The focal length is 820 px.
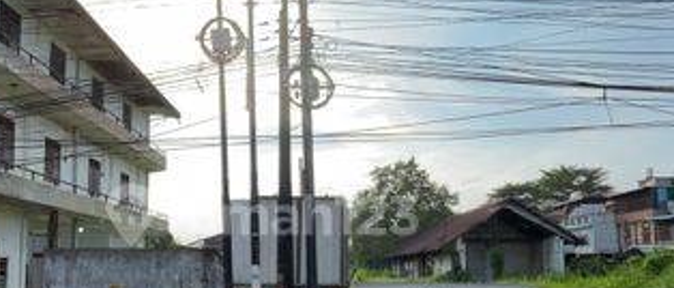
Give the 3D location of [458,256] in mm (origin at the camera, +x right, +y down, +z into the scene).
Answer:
(5105, 4852, 35525)

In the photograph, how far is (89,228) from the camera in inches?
1182

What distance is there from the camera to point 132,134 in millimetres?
33426

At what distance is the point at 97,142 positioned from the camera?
29.3m

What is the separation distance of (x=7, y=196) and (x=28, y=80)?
12.1 ft

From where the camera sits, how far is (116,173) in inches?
1334

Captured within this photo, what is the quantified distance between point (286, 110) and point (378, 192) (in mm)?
56229

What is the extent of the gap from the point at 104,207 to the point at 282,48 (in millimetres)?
19270

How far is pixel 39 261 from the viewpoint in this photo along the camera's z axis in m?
11.6

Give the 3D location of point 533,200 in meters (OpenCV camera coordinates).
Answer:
(17.46, 5.25, 75.89)

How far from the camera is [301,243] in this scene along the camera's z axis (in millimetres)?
11199

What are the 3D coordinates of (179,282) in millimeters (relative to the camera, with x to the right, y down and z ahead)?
(-2286, 1998, 11624)

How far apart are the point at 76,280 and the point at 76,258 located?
0.32m

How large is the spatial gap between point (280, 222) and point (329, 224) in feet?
7.01

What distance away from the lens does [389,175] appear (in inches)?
2596

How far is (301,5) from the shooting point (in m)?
10.7

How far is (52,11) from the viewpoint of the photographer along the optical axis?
2493 cm
